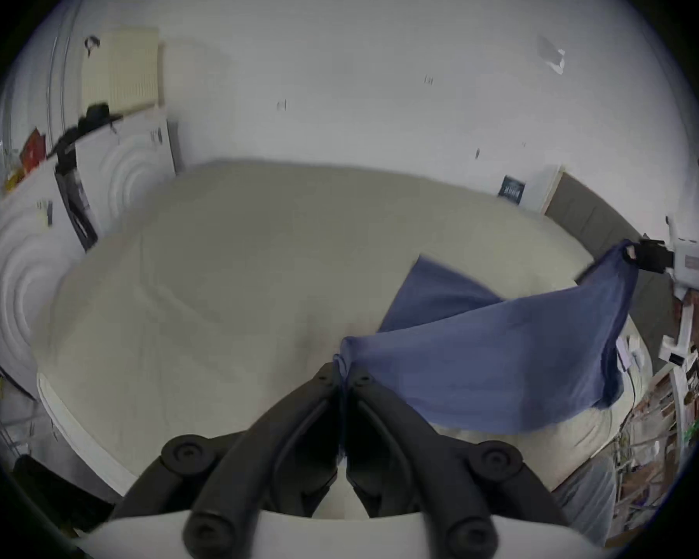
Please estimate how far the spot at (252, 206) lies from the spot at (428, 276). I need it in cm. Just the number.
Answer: 52
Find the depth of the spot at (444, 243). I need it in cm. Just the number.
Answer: 55
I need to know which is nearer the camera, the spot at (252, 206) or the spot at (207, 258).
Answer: spot at (207, 258)
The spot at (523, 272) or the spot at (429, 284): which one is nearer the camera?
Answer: spot at (429, 284)
